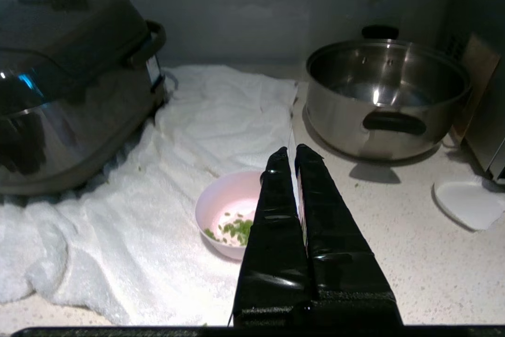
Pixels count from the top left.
Edge to edge, how wide is the pot in inches?
about 9.0 inches

